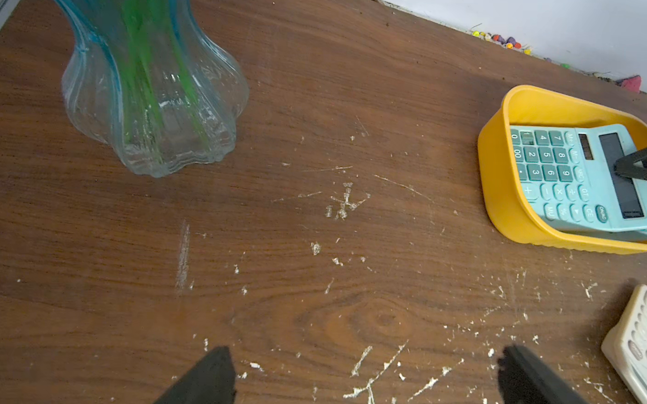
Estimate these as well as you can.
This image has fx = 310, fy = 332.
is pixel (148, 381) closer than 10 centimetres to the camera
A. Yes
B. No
B
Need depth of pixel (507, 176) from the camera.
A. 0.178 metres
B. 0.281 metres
B
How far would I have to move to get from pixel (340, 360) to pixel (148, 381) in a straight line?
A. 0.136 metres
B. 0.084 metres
A
